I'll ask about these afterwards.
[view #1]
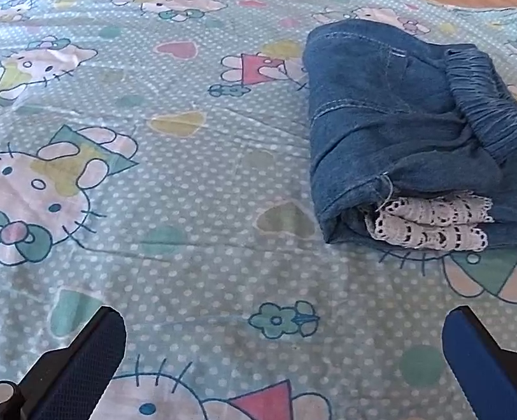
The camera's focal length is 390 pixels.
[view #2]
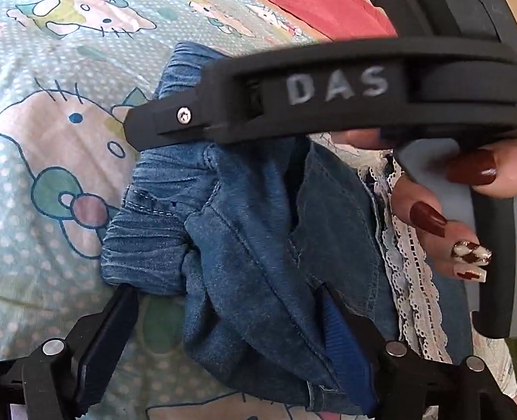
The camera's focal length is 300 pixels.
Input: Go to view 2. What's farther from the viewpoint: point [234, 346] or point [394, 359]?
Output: point [234, 346]
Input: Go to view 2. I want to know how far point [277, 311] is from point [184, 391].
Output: 5.0 cm
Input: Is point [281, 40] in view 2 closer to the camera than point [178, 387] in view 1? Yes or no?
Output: no
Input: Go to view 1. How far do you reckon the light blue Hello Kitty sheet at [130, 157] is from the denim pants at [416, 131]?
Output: 16.3 cm
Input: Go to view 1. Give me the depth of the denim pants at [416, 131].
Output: 18.4 cm
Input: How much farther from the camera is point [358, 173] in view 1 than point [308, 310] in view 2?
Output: 6.7 cm
